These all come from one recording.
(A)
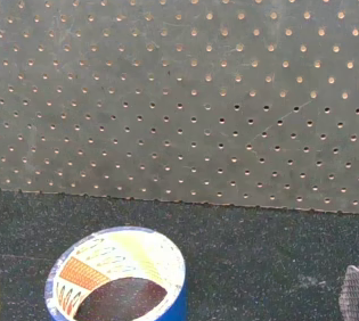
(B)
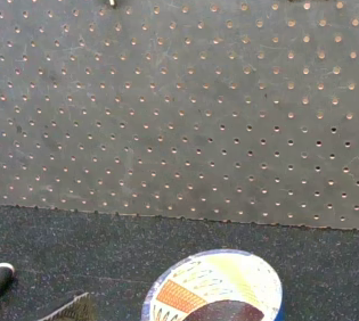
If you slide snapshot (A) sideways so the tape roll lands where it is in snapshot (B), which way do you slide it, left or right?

right

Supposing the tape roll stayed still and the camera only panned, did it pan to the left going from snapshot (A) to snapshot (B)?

yes

